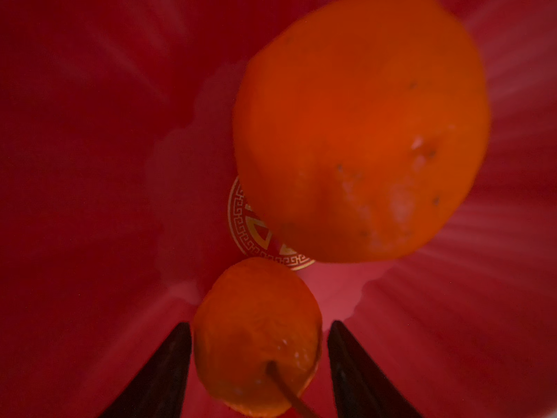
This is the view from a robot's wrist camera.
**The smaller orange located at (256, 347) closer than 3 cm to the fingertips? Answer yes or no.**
yes

